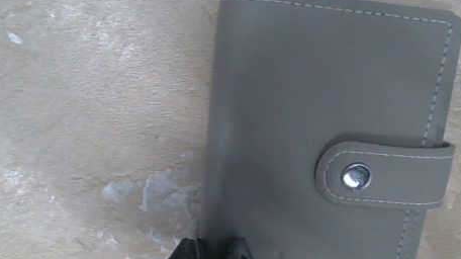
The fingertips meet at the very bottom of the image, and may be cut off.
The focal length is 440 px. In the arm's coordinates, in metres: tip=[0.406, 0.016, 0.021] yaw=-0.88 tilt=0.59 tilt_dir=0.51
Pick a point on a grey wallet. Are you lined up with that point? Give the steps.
Grey wallet: at (330, 155)
Spot straight below the gripper: (215, 237)
Offset right in the picture ≈ 0.035 m
Offset up in the picture ≈ 0.033 m
Picture right, in the arm's axes = (cos(yaw), sin(yaw)) = (cos(-0.88), sin(-0.88)) = (0.637, -0.771)
Picture up, in the arm's axes = (-sin(yaw), cos(yaw)) = (0.771, 0.637)
Move = offset right × picture right + offset up × picture up = 0.035 × (0.637, -0.771) + 0.033 × (0.771, 0.637) = (0.048, -0.006) m
Goal = tip + move = (0.406, 0.016) + (0.048, -0.006) = (0.454, 0.010) m
Distance to move = √(0.048² + (-0.006)²) = 0.048 m
Lined up (within 0.02 m)? 0.048 ≥ 0.02, so no
